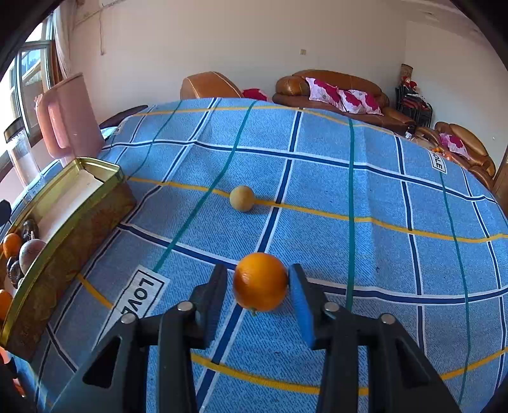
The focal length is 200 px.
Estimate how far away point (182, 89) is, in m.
1.323
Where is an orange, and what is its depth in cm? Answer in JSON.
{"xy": [260, 278], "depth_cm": 10.7}
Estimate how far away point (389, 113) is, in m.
2.139
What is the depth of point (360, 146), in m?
0.218
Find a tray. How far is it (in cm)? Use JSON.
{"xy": [90, 231], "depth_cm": 14.7}
